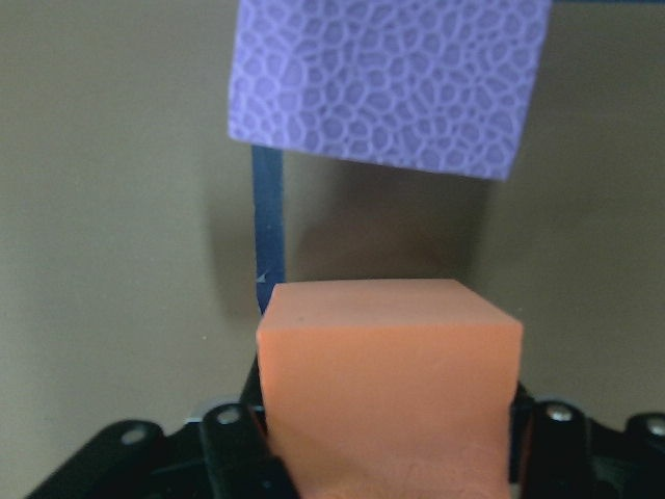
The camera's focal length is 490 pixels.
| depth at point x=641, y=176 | 6.5 inches. |
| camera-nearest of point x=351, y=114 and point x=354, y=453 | Point x=351, y=114. |
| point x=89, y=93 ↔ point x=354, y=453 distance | 5.2 inches. |
